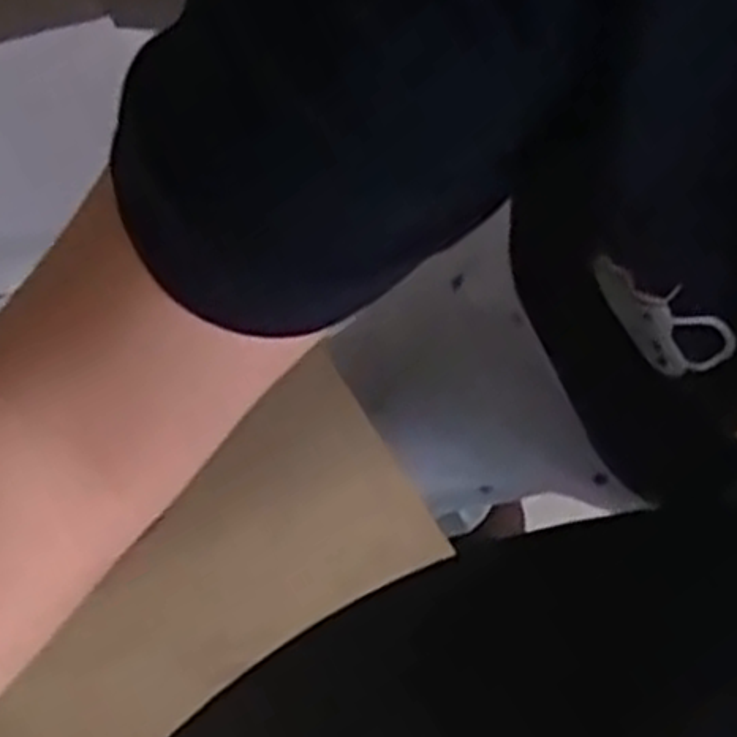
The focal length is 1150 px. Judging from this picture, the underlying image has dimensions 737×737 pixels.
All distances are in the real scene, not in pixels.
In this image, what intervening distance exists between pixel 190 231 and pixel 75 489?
0.10 meters

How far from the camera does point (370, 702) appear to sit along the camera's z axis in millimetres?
559

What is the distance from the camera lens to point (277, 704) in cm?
54.6

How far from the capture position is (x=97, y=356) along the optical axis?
1.125ft

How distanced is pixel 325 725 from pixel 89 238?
12.06 inches

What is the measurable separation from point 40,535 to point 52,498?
0.52 inches

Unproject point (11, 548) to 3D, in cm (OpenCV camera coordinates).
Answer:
(-11.2, 5.6, 35.3)

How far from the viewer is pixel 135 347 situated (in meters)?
0.34

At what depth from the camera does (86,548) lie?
37.0 cm

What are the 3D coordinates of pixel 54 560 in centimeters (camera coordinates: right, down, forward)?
(-10.2, 6.2, 36.5)

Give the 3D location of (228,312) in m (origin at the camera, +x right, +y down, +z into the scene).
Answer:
(-0.039, -0.015, 0.317)

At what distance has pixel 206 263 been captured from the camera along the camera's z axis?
0.31 m

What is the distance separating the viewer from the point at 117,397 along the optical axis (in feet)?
1.15

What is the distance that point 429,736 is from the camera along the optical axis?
56.6 cm

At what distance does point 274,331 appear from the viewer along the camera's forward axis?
1.057 ft
